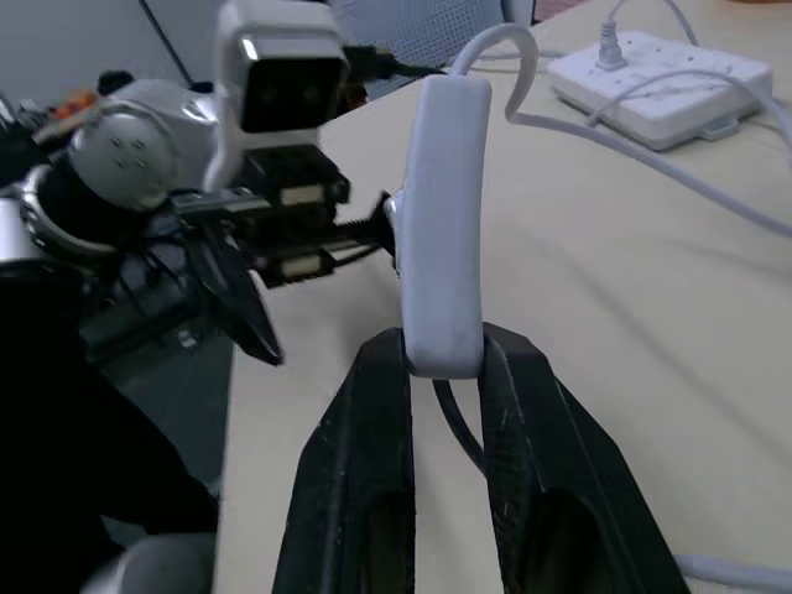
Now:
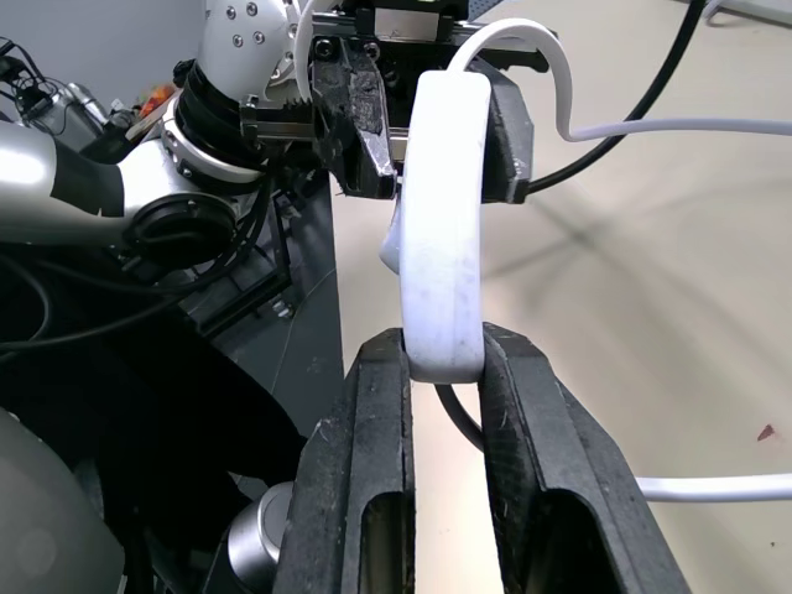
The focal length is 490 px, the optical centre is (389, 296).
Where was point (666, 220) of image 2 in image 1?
[535, 308]
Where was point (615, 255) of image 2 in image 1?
hidden
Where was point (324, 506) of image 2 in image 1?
on the gripper
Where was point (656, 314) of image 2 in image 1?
hidden
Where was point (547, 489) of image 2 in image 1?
on the gripper
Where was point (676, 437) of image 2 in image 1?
hidden
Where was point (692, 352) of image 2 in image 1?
hidden
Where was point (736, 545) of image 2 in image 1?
out of view
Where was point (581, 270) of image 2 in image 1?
hidden
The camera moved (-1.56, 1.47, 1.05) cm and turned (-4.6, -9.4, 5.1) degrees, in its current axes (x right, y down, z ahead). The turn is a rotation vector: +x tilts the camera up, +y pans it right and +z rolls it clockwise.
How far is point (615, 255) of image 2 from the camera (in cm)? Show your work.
In image 1: hidden, so can't triangulate
Depth by eye ≈ 24.7 cm
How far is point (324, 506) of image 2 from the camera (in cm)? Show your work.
In image 1: it moves with the camera, so can't triangulate
Depth by eye ≈ 5.9 cm
